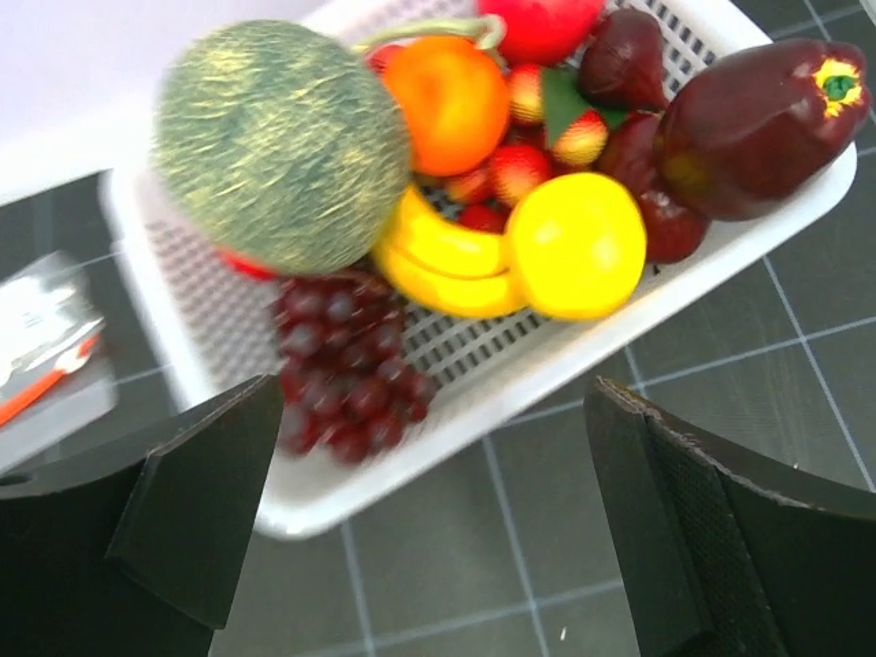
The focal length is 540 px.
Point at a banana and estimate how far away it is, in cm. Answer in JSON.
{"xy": [487, 297], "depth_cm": 30.4}
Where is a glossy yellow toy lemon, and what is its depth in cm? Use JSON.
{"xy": [576, 233], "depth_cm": 25.7}
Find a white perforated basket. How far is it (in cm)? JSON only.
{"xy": [205, 318], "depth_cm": 30.1}
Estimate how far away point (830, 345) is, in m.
0.329
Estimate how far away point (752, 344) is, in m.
0.336
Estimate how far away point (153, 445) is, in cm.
9.2
